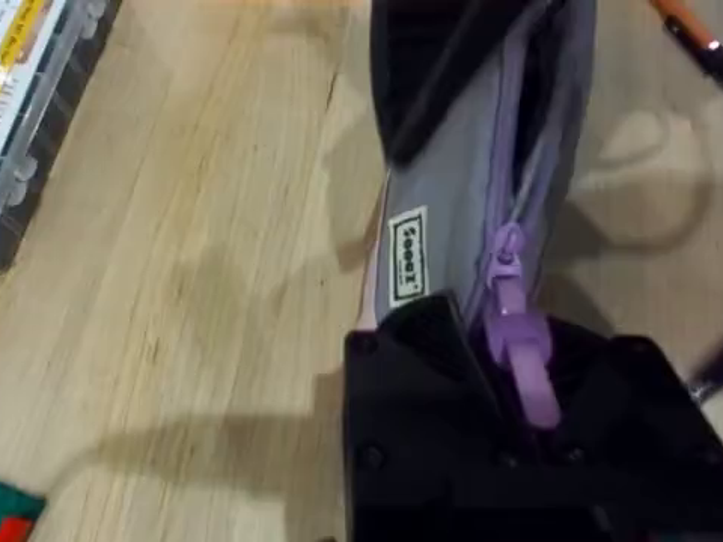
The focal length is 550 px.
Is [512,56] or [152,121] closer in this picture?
[512,56]

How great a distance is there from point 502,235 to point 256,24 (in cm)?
23.2

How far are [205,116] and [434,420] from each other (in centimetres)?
24.2

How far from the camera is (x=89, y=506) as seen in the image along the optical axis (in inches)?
9.32

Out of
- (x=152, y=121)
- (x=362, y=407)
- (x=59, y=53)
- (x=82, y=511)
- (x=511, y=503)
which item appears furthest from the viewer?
(x=152, y=121)

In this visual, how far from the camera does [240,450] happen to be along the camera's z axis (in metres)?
0.250

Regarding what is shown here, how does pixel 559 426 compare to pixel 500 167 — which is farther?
pixel 500 167

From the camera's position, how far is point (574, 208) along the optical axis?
1.014 feet

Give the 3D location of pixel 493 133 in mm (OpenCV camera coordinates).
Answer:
(45, -48, 193)

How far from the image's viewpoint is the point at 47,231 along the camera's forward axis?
0.919 feet

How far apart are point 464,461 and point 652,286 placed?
218 millimetres

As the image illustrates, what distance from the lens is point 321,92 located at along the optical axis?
1.059 ft

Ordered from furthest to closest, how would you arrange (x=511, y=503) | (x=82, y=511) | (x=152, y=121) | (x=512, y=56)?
(x=152, y=121), (x=82, y=511), (x=512, y=56), (x=511, y=503)

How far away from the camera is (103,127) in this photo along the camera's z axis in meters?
0.304

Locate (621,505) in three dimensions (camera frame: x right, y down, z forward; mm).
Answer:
(49, 45, 106)

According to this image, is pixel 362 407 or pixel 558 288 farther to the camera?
pixel 558 288

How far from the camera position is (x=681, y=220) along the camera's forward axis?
312 millimetres

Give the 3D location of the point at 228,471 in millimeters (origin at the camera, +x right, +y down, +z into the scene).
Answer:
(-61, 92, 246)

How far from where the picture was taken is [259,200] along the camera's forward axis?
29.5 cm

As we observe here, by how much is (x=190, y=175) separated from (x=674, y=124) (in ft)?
0.927

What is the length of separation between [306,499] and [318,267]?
0.367 feet

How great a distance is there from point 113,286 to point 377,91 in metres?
0.175

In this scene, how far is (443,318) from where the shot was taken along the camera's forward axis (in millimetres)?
170
